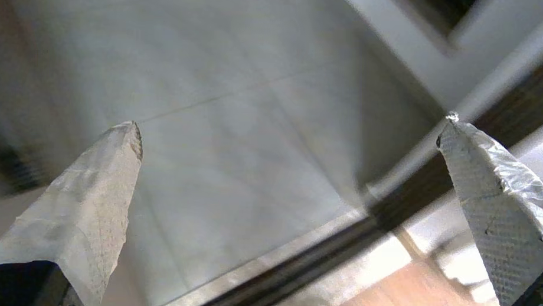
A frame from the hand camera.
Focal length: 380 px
Seen from the camera, of the spot at <308, 46> and the floor track located at <270, 283> the further one is the spot at <308, 46>.
Of the spot at <487, 65> and the spot at <159, 235>, the one with the larger depth is the spot at <487, 65>.
The range from the camera to the spot at <341, 89> is 1.60 metres.
Measured from the camera, the spot at <284, 211> is 1.28 metres away.
Looking through the camera, the spot at <352, 112> is about 1.56 metres away.
The depth of the spot at <203, 58> is 1.51 metres.
The actual distance between the floor track located at <270, 283> and the spot at <203, 58> is close to 0.89 metres.
